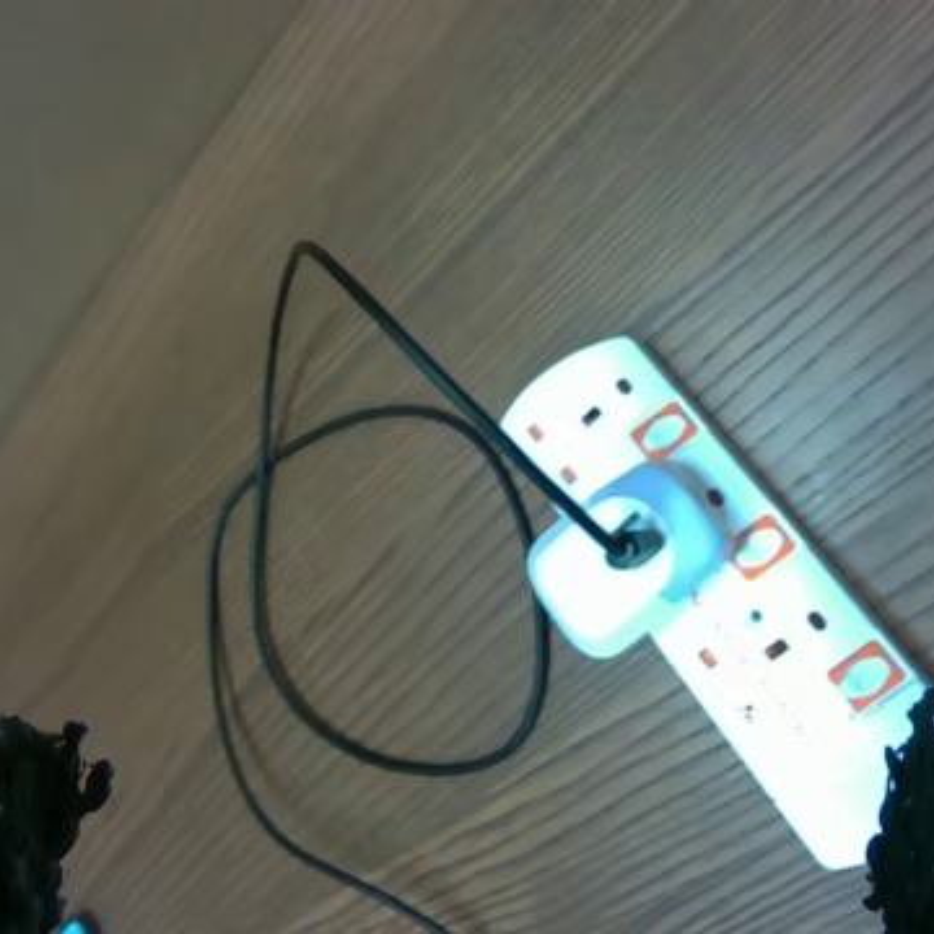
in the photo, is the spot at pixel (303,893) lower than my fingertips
Yes.
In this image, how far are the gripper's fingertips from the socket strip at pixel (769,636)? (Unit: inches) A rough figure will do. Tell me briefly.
Around 9 inches, I'd say.
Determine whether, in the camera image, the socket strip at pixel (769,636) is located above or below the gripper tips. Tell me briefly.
In the camera image, the socket strip at pixel (769,636) is above the gripper tips.
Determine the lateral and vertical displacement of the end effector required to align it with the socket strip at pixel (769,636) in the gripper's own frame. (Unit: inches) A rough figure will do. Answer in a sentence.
The gripper should go 4 inches right and 4 inches down.
